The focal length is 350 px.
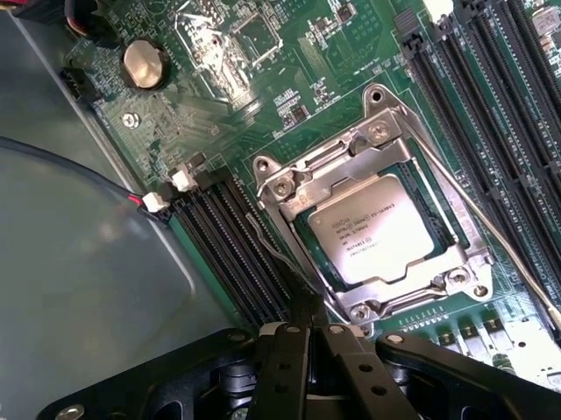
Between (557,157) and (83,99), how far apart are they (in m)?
0.204

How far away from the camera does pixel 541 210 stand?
0.131 meters

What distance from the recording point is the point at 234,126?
0.157 meters

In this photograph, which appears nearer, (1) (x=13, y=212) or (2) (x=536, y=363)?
(1) (x=13, y=212)

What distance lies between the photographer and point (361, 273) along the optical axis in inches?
6.10

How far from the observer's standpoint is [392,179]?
0.139 m

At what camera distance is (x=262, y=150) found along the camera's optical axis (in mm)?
157

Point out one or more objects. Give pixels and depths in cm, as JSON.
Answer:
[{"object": "round silver coin battery", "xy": [145, 64], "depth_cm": 15.4}, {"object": "cpu", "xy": [373, 227], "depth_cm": 14.7}]

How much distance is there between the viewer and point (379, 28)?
0.426 ft

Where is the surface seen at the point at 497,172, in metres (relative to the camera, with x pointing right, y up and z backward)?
(0.084, 0.016, -0.132)

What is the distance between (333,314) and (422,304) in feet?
0.138

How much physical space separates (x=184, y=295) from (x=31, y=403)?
3.09 inches

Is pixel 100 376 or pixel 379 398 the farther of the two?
pixel 100 376

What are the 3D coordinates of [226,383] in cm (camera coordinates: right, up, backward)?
(-1.5, -4.8, -9.8)

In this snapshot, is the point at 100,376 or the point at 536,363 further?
the point at 536,363

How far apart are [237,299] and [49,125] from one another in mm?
121

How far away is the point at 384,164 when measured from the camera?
0.450ft

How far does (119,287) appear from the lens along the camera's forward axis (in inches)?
5.71
